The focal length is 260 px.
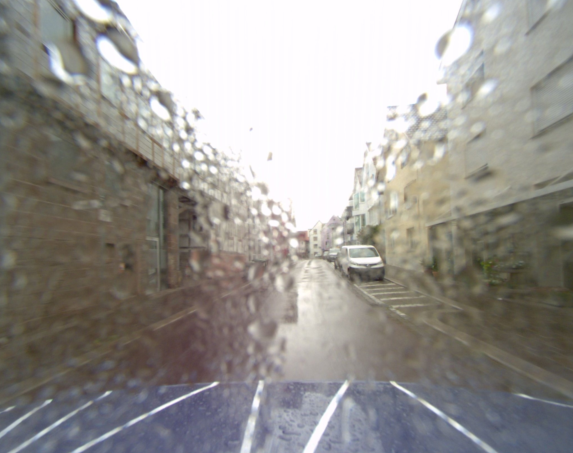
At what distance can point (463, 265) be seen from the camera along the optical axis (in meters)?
11.3

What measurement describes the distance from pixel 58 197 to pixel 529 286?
12.1 m

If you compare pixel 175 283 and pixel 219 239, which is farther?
pixel 219 239

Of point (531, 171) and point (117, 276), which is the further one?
point (531, 171)

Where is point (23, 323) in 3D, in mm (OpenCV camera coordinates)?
(-5010, 1827, 4208)

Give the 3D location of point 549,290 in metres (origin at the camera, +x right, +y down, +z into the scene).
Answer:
(6.72, 1.71, 7.17)

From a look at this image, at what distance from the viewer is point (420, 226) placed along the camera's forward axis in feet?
51.0

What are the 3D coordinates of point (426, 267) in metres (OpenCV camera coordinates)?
(7.09, 2.17, 13.83)

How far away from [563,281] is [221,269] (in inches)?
551

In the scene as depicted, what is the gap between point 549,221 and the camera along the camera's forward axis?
738 cm

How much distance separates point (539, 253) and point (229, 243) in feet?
47.9

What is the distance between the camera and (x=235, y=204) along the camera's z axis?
59.5 feet

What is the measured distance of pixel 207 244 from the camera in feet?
46.8

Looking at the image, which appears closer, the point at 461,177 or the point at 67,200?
the point at 67,200

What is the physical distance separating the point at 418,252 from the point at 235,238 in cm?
1193

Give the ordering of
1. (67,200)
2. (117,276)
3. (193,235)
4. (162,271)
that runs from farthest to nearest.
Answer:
(193,235) > (162,271) > (117,276) > (67,200)

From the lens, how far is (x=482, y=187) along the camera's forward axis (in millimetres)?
10159

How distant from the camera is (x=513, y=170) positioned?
8.31 metres

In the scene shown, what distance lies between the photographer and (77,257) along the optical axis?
18.2ft

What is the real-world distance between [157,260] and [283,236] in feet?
134

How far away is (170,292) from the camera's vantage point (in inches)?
387

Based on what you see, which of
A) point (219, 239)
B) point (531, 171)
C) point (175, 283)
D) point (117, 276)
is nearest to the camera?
point (117, 276)

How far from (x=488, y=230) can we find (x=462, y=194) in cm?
196
